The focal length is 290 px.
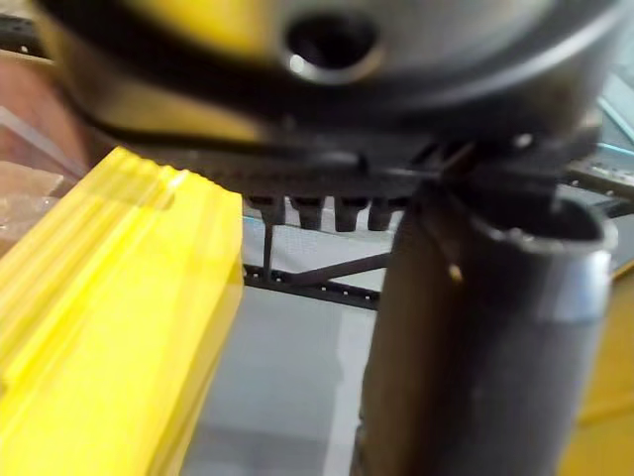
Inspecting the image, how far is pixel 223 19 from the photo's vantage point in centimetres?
3.9

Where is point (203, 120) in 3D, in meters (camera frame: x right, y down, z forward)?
(-0.020, -0.021, 0.046)

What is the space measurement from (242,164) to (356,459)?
8.0 centimetres

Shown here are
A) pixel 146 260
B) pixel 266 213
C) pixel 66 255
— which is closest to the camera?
pixel 266 213

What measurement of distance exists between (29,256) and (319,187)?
0.657 ft

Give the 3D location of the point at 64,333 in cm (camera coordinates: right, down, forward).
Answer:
(-14.6, 4.4, 16.2)

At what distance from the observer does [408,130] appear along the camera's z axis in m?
0.045

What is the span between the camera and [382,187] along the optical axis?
6.4 cm

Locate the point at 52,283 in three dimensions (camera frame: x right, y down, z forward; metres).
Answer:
(-0.154, 0.016, 0.163)

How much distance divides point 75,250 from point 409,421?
8.29 inches

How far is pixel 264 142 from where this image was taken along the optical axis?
0.048 metres

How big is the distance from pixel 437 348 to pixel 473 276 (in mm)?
14

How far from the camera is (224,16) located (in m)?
0.039

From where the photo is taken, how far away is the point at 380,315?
0.215 ft

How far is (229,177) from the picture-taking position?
6.1 centimetres

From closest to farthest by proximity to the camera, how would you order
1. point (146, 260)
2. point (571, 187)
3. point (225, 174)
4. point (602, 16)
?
point (602, 16) < point (225, 174) < point (146, 260) < point (571, 187)

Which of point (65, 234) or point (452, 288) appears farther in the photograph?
point (65, 234)

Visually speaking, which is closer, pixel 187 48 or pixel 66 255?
pixel 187 48

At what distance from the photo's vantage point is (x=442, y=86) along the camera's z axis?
4.2 cm

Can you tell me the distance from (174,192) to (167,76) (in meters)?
0.234

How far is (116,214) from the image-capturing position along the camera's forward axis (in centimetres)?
19.8

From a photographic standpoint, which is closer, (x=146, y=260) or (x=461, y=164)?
(x=461, y=164)

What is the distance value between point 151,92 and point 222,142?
0.038ft
